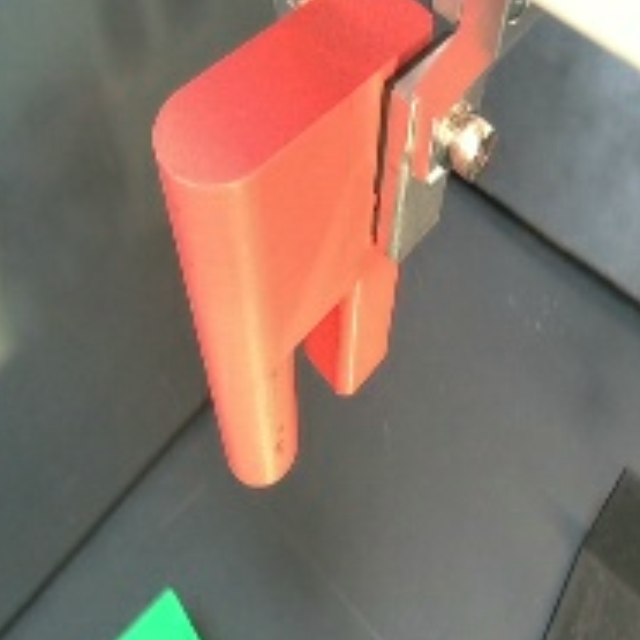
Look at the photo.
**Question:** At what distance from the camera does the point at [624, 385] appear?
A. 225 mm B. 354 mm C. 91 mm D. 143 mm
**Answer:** B

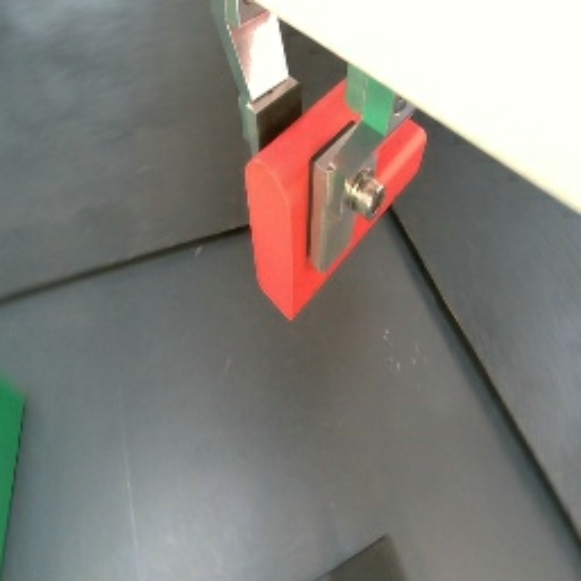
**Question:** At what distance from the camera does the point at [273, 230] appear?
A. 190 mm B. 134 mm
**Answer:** B

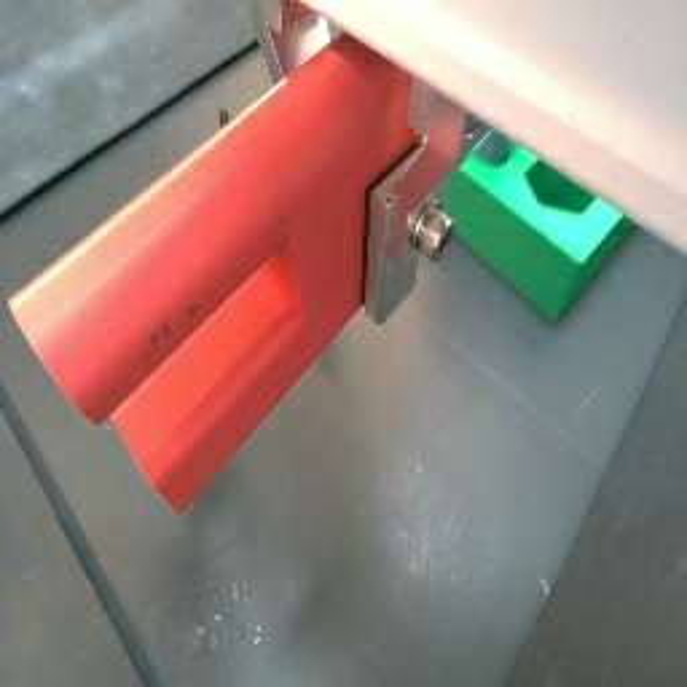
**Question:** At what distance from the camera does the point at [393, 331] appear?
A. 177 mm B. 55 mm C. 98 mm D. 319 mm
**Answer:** D

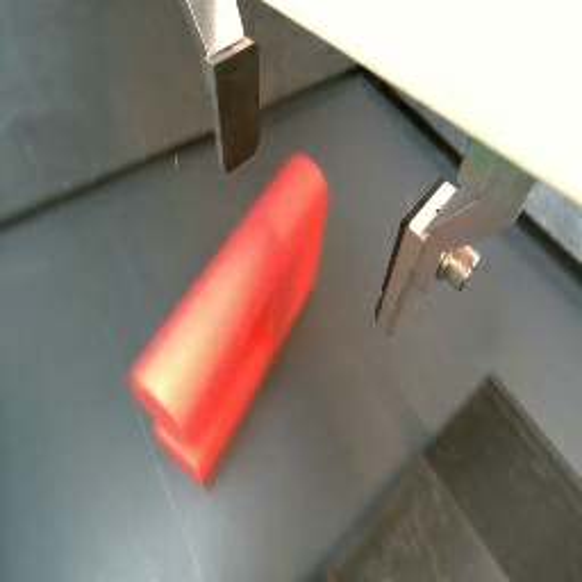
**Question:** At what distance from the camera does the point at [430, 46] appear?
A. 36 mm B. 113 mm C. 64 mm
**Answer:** C

